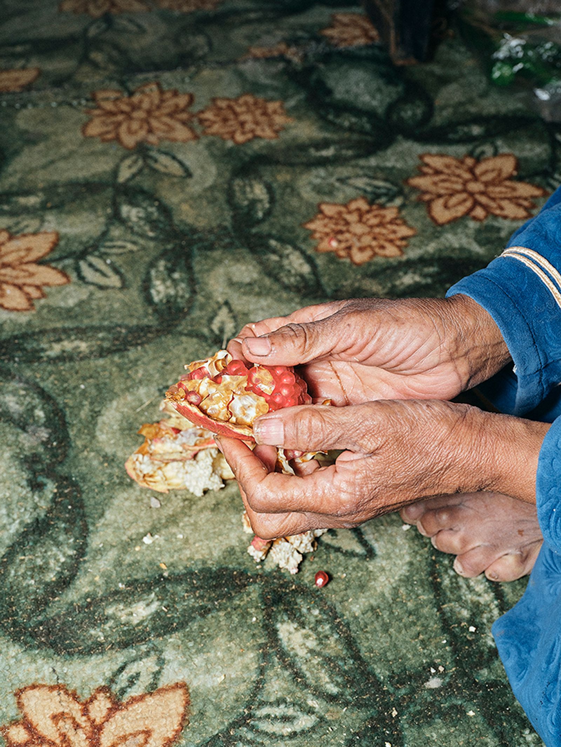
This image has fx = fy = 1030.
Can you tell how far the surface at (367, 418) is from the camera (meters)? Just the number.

0.503

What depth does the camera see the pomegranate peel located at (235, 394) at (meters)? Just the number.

0.550

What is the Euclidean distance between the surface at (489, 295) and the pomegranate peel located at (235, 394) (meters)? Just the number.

0.146

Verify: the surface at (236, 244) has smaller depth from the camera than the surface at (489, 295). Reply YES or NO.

NO

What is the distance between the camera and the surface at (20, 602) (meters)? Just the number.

0.549

